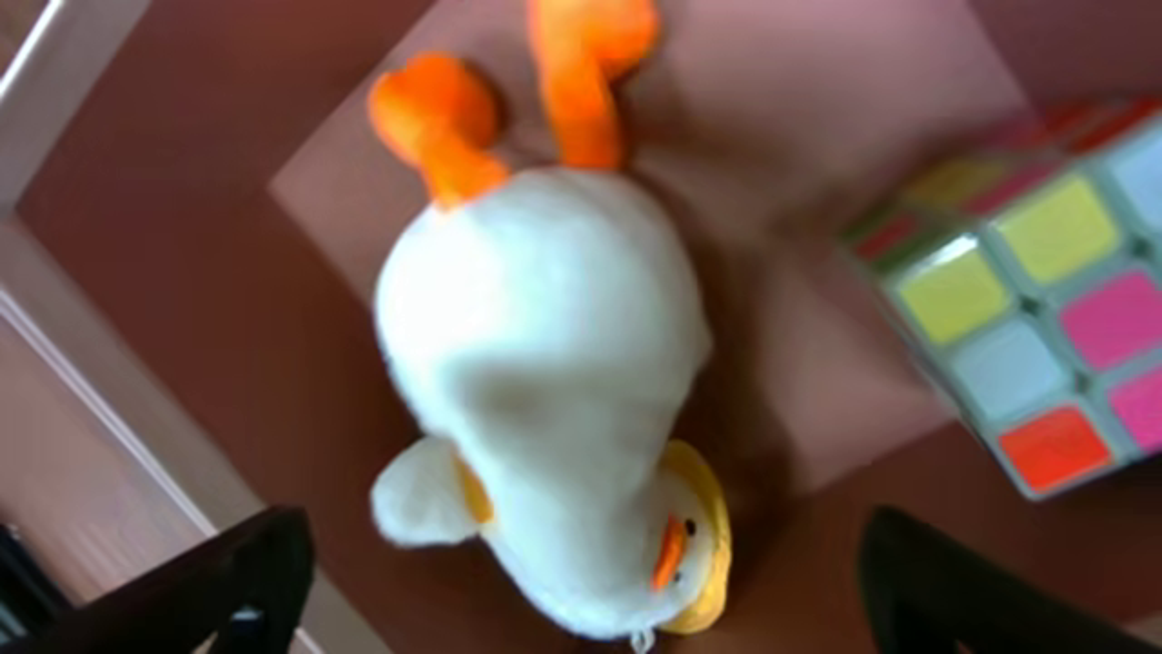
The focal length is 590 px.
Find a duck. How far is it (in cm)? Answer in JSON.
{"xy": [541, 329], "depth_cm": 12.2}
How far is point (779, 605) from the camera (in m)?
0.16
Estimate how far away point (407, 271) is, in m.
0.13
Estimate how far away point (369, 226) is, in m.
0.19
